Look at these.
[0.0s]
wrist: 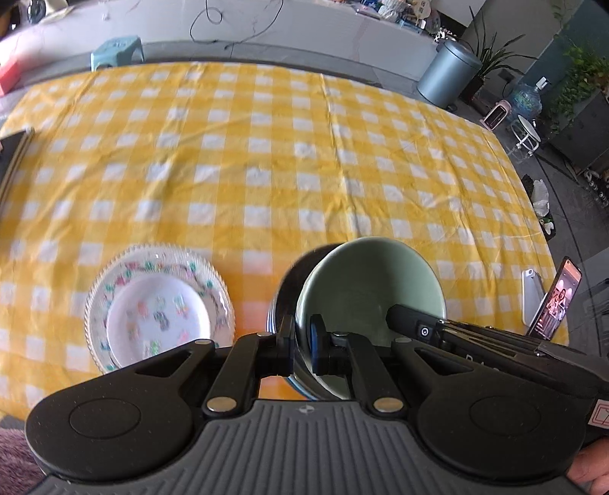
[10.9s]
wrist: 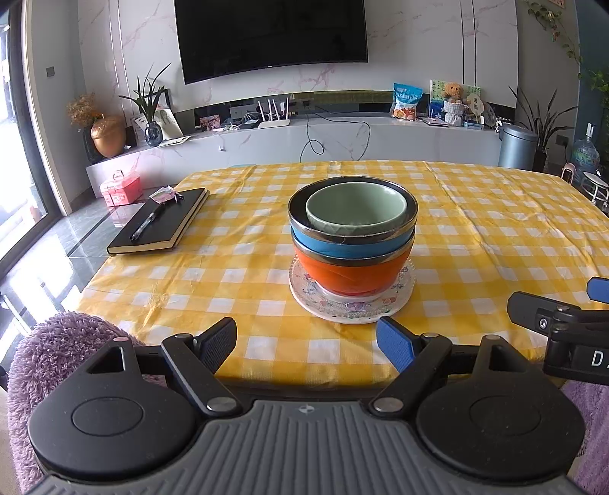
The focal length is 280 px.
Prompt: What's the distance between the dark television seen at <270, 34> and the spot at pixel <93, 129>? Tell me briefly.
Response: About 144.9 centimetres.

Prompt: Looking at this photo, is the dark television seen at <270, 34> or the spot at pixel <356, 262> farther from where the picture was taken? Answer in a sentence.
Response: The dark television seen at <270, 34> is the more distant one.

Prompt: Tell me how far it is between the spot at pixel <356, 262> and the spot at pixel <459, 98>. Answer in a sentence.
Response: It comes to 182.7 centimetres.

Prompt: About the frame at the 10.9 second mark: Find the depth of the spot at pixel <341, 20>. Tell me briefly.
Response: 121.8 centimetres or so.

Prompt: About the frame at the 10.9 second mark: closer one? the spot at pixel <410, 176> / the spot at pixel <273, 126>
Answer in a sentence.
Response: It's the spot at pixel <410, 176>.

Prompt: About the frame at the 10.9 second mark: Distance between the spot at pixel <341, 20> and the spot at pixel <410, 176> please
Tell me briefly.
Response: About 133.9 centimetres apart.

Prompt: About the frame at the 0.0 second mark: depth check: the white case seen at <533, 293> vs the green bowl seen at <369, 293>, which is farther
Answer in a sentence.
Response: The white case is further away.

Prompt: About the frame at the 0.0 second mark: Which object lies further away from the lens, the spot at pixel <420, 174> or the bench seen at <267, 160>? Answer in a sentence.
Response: The spot at pixel <420, 174> is the more distant one.

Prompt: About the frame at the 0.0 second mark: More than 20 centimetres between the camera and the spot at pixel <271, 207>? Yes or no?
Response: yes

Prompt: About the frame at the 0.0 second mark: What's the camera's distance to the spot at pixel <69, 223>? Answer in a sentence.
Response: The camera is 23.7 centimetres from the spot at pixel <69, 223>.

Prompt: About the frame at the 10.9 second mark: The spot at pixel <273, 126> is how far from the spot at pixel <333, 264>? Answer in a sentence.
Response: I'd say 153.2 centimetres.

